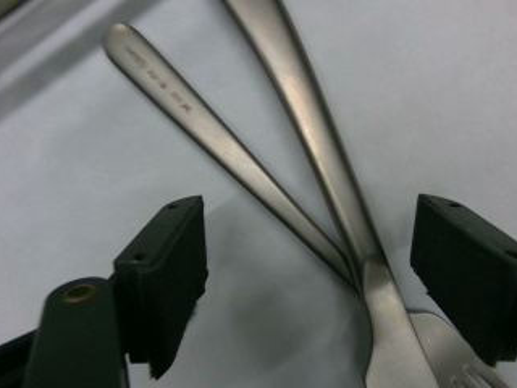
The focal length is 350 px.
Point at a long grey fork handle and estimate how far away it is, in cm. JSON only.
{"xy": [141, 62], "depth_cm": 11.3}
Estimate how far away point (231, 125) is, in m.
0.114
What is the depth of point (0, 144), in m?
0.115
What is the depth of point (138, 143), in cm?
11.4
